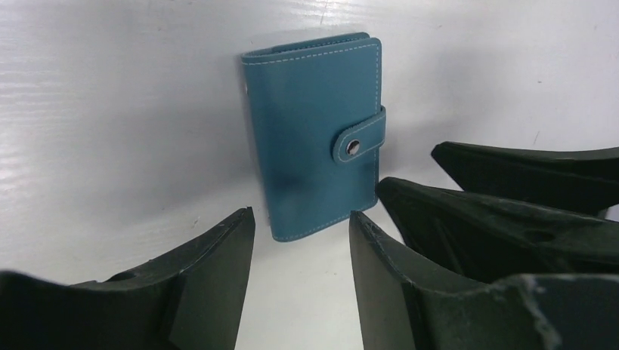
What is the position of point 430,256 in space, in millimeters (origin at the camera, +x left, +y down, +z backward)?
(-61, 41, -163)

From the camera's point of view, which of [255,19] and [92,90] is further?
[255,19]

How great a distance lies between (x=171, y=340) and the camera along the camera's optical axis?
0.064 m

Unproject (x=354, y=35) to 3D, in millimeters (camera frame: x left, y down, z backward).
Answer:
(-23, -71, -166)

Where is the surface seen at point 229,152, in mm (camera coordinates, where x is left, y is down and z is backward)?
(41, -12, -170)

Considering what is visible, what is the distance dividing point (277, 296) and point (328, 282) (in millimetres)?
45

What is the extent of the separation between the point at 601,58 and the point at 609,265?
1.187 ft

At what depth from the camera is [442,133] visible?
10.04 inches

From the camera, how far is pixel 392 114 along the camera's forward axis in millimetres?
220

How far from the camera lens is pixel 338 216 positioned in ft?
0.666

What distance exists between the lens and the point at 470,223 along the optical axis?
0.455 ft

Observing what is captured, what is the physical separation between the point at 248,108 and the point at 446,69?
0.148 metres

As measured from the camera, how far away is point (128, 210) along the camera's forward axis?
0.510 feet

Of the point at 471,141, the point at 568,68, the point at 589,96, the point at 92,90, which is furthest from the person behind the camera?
the point at 589,96

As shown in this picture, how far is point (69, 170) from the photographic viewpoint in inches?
5.39

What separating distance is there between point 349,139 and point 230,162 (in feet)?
0.211

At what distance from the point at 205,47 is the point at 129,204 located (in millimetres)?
81

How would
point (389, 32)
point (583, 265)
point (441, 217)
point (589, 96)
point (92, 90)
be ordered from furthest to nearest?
point (589, 96), point (389, 32), point (441, 217), point (92, 90), point (583, 265)

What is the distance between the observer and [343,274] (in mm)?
260

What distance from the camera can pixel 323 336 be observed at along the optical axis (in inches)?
11.04

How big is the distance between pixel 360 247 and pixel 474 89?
0.203m

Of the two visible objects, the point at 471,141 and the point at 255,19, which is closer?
the point at 255,19
